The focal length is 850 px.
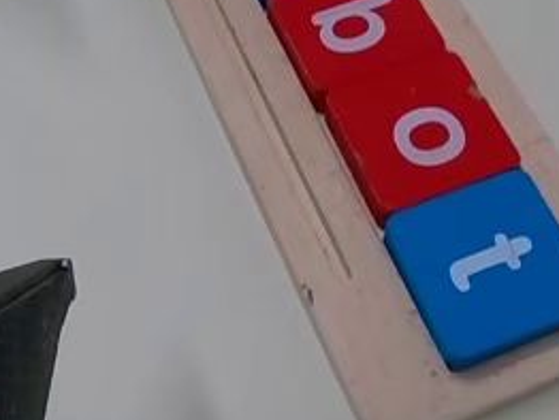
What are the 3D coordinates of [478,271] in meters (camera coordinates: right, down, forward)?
(0.038, 0.012, 0.162)

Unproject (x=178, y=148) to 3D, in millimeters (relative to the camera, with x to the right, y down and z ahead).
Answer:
(-22, -14, 185)

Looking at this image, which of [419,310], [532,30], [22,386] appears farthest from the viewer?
[532,30]

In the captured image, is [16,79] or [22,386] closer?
[22,386]

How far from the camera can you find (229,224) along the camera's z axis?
0.582 feet

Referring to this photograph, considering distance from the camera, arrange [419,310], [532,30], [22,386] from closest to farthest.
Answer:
[22,386]
[419,310]
[532,30]

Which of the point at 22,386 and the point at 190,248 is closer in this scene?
the point at 22,386

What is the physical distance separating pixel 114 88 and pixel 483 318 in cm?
9.6

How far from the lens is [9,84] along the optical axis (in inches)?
7.52

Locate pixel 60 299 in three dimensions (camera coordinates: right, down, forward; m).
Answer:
(-0.026, 0.011, 0.100)

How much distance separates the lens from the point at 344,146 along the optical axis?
0.577 ft

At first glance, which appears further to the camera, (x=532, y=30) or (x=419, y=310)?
(x=532, y=30)

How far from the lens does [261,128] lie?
0.594 feet

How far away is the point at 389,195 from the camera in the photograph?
16.9 centimetres

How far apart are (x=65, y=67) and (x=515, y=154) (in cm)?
10.2

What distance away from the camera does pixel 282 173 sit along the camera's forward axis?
0.18m

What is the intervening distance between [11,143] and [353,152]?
0.246 feet

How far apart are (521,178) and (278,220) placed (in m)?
0.05

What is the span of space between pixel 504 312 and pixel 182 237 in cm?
6.6

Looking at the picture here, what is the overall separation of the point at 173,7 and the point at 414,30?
0.06 m

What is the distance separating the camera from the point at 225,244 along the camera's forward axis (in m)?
0.18

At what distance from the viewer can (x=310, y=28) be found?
0.18 metres

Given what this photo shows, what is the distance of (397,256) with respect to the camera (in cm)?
16.5
